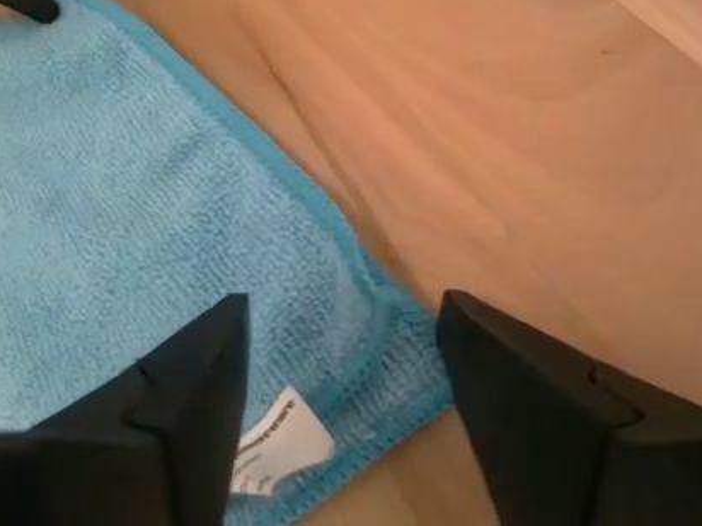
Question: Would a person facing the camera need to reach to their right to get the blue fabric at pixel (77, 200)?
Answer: Yes.

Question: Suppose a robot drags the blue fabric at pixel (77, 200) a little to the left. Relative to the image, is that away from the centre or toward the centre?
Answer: Away from the centre.

